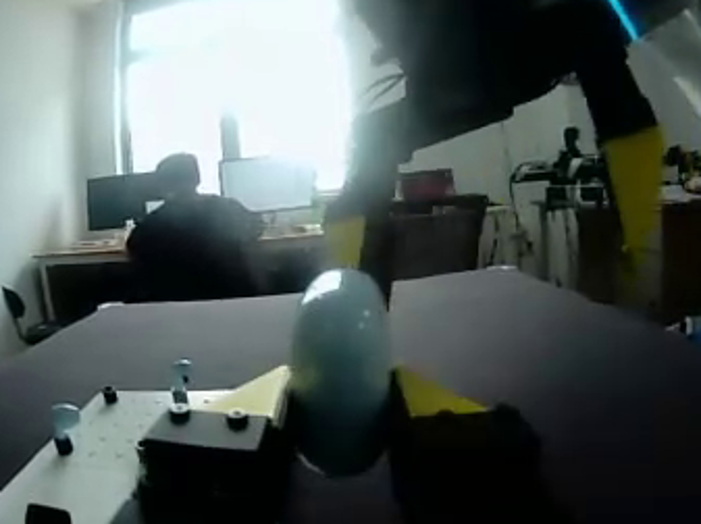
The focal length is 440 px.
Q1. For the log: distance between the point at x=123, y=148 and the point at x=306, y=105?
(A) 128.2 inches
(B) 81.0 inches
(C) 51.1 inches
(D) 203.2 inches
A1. (C)

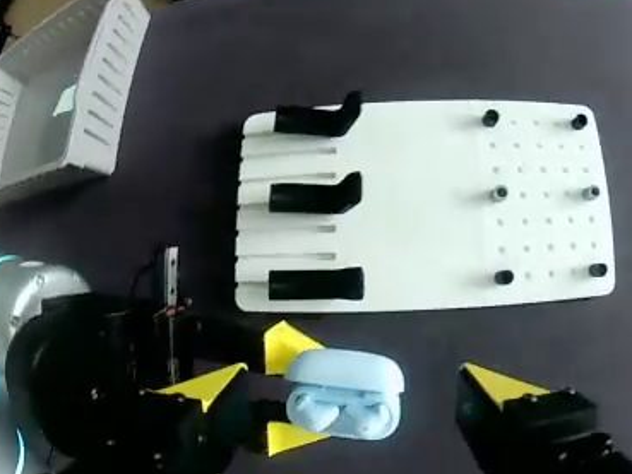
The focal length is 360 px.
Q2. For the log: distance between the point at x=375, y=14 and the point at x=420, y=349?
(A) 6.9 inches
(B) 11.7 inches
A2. (B)

